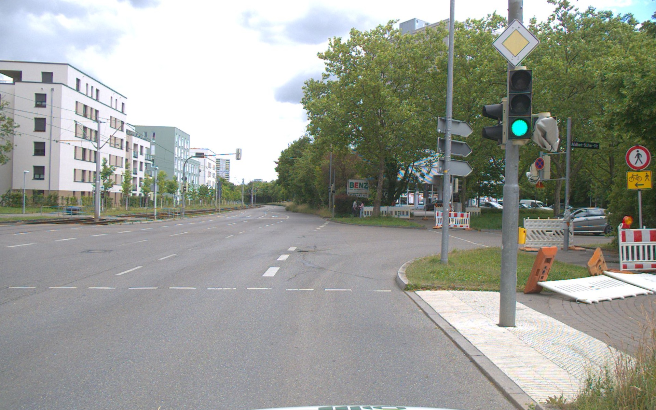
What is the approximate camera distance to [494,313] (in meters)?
7.77

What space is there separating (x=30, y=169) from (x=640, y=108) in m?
71.0

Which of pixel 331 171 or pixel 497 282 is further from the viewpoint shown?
pixel 331 171

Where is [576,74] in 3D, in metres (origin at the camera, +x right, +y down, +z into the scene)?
(13.27, -6.62, 30.13)

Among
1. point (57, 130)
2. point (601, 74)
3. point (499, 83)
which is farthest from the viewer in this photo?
point (57, 130)

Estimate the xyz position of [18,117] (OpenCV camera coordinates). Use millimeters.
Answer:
(-39248, -10015, 68817)

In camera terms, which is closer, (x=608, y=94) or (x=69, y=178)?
(x=608, y=94)

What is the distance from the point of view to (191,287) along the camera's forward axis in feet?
32.3

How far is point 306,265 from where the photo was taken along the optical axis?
44.0ft

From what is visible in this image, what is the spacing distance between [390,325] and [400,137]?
33110mm

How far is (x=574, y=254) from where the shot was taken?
684 inches

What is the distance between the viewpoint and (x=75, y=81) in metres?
72.9

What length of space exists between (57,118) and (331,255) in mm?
64218

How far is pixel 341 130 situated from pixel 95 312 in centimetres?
3469

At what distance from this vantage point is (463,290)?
9.68m

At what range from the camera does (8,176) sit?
7027 cm

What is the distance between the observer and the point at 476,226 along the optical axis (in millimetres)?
36554

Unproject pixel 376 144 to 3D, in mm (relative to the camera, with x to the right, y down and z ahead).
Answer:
(3862, -4886, 49028)

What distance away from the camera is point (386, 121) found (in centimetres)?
4096

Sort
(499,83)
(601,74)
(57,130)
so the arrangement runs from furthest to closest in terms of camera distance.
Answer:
(57,130) → (499,83) → (601,74)

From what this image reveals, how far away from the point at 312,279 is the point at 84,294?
422 centimetres

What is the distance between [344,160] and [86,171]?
136ft
